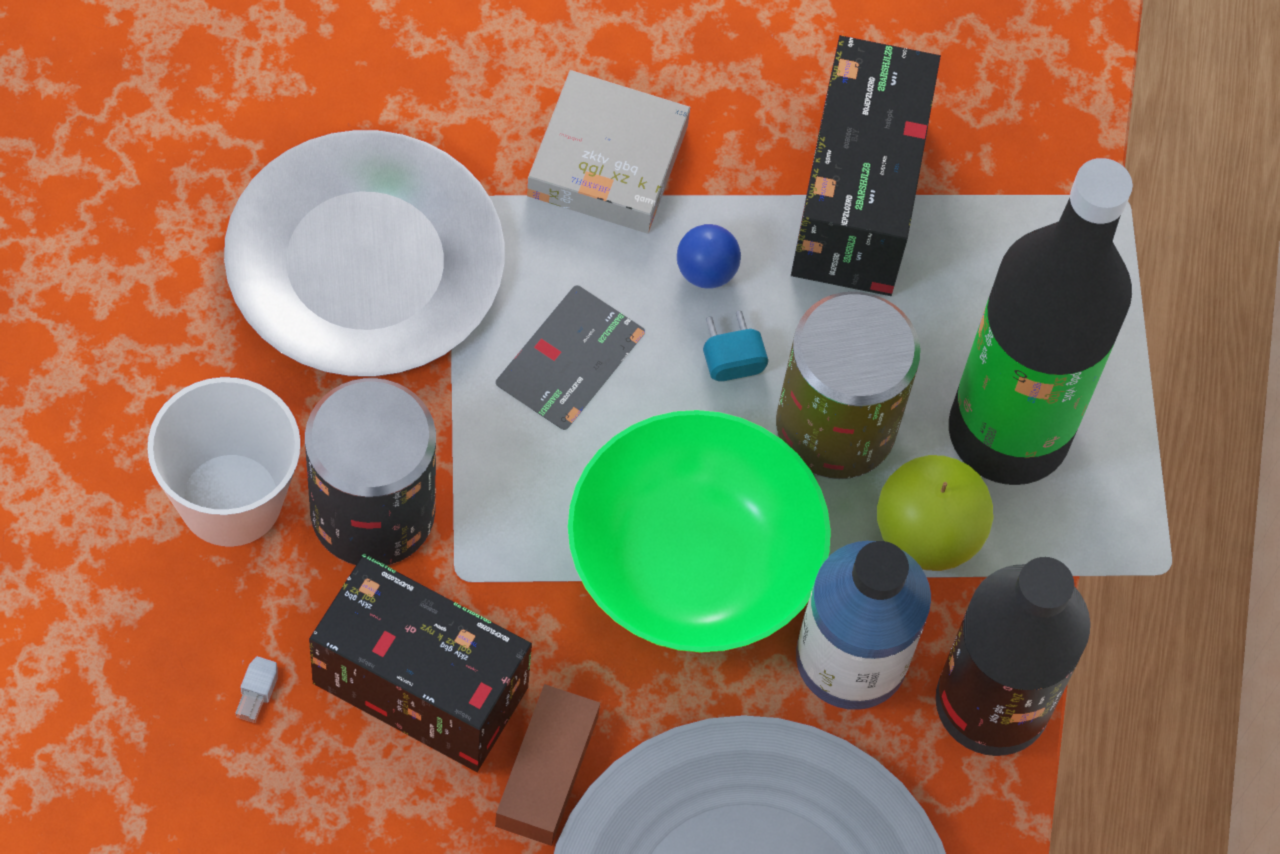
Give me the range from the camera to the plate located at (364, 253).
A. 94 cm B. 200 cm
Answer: B
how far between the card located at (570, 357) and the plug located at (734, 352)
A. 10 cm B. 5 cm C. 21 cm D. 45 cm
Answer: A
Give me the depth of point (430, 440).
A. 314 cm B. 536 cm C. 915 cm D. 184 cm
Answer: D
